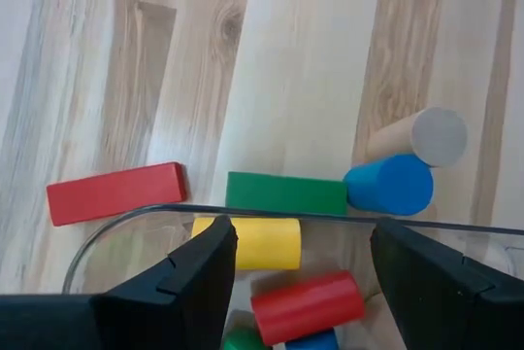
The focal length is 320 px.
is the tan cylinder at (425, 138) on the left or right of the robot's hand in this shot? right
In which vertical direction within the image would the gripper move away from the yellow cylinder at (255, 242)? up
If you use the yellow cylinder at (255, 242) as a reference, is the blue cylinder at (389, 185) on the left or the right in the photo? right
Of the two objects the red bar at (115, 192) and the red cylinder at (307, 303), which is at the smaller distance from the gripper's fingertips? red cylinder
If the robot picked up the yellow cylinder at (255, 242) and carried it over to the tan cylinder at (425, 138), would it move up or down in the image? up
relative to the blue cylinder at (389, 185), is the red cylinder at (307, 303) down or up in the photo down
Along the horizontal axis of the image, is the tan cylinder at (425, 138) left or right of the green bar at (285, 192)? right
